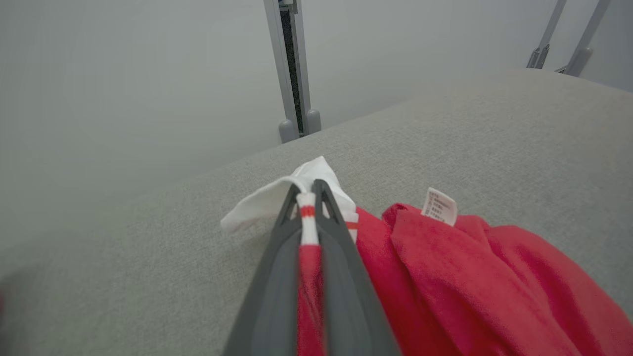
Of pixel <244, 129> and pixel <144, 15>, the more distant from the viewpoint is pixel <244, 129>.
From pixel <111, 247> to pixel <90, 253> it is 2.0 cm.
The Euclidean distance from pixel <460, 40> to pixel <580, 201> measures 68.9 cm.
Between pixel <580, 201> and pixel <204, 58>, the more distant from the lens is pixel <204, 58>.
The actual distance between pixel <144, 15> and pixel <244, 129> is close to 27.3 cm.
